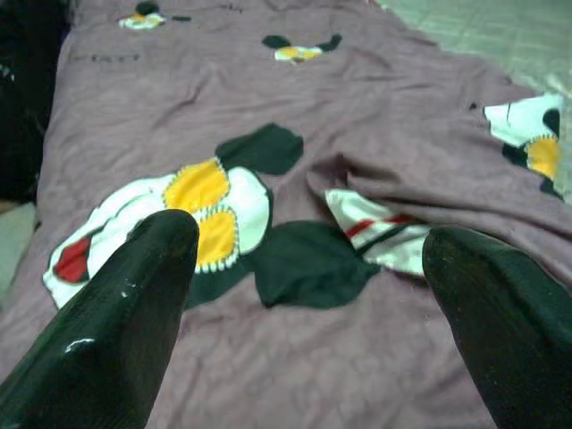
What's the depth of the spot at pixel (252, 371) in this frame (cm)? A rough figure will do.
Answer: About 20 centimeters.
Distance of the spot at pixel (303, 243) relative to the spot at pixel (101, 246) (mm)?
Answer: Around 166 millimeters.
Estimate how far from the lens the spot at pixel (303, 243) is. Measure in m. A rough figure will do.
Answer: Estimated at 0.29 meters.
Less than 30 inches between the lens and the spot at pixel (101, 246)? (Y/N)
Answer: Y
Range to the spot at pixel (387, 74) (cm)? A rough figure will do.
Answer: Roughly 54 centimeters.
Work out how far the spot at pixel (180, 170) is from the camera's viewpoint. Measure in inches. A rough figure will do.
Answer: The depth is 15 inches.
